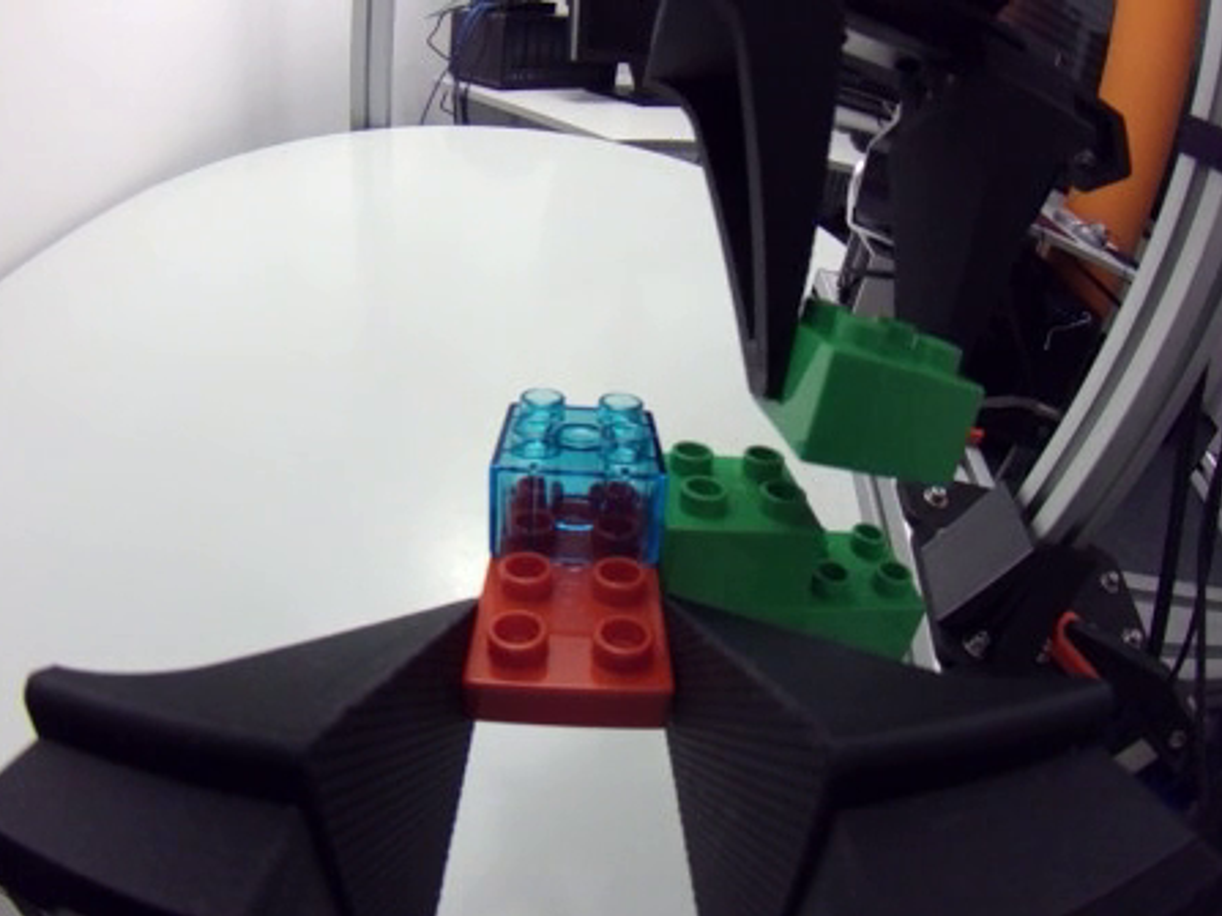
Weighing the translucent blue brick located at (578, 466) against the small green brick located at (876, 408) for camera distance, the nearer is the small green brick.
